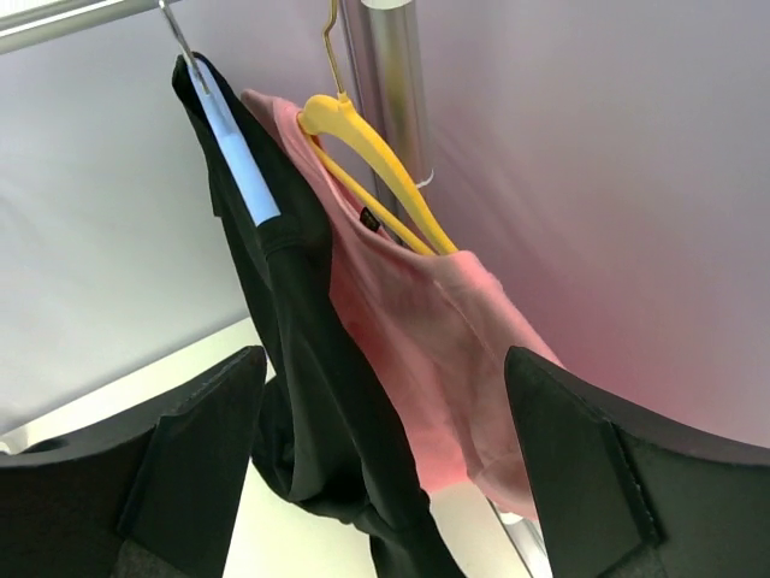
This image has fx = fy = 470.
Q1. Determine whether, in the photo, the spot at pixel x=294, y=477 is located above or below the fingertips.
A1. In the photo, the spot at pixel x=294, y=477 is below the fingertips.

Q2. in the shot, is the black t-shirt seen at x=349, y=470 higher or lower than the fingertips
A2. In the shot, the black t-shirt seen at x=349, y=470 appears lower than the fingertips.

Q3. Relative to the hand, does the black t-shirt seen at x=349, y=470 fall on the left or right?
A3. I'd say left.

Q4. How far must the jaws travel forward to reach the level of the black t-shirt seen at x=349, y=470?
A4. Roughly 3.6 cm ahead of the tips.

